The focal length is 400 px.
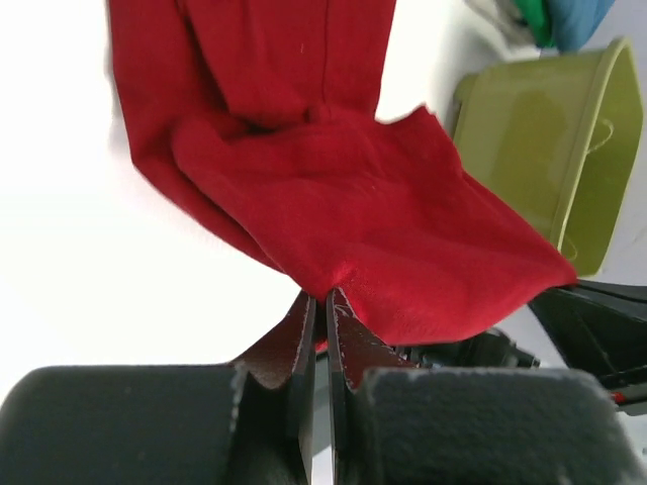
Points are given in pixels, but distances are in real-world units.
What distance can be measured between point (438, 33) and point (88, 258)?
0.43 meters

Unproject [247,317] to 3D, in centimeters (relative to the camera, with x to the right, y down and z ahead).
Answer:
(-6.0, 5.7, 35.0)

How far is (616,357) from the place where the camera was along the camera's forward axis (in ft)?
0.82

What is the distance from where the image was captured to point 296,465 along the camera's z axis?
67mm

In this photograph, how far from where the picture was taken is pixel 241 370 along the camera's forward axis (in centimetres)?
3.5

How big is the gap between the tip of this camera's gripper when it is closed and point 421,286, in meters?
0.06

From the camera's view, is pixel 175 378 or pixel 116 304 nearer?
pixel 175 378

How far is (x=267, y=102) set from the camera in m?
0.28

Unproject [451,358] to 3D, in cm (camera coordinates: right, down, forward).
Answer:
(19.2, 15.0, 55.9)

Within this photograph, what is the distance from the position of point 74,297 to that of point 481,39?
0.56m

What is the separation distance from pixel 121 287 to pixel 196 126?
0.385ft

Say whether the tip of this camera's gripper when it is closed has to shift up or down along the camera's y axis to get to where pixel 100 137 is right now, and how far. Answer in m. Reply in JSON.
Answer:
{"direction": "up", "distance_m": 0.085}

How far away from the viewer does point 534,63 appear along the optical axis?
44.8 cm

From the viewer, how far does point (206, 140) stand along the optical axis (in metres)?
0.25

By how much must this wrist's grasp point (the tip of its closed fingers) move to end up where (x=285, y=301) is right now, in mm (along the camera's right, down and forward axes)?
(-28, 30, 230)

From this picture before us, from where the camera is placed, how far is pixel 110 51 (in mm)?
228

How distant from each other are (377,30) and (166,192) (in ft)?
0.79

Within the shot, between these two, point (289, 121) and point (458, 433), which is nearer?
point (458, 433)

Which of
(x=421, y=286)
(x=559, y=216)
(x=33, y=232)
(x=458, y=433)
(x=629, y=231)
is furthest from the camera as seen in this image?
(x=629, y=231)

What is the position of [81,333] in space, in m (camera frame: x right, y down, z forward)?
(-0.150, 0.052, 0.256)

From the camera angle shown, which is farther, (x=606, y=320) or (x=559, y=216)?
(x=559, y=216)

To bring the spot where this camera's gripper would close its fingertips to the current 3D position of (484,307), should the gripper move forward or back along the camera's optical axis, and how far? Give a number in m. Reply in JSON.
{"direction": "forward", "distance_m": 0.053}

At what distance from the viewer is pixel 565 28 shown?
0.49 m

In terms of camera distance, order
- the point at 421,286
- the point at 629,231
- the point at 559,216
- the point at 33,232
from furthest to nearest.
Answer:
the point at 629,231
the point at 559,216
the point at 33,232
the point at 421,286

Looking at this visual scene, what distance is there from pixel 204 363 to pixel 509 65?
18.79 inches

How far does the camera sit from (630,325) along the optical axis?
24.0 cm

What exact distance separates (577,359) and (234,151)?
272 millimetres
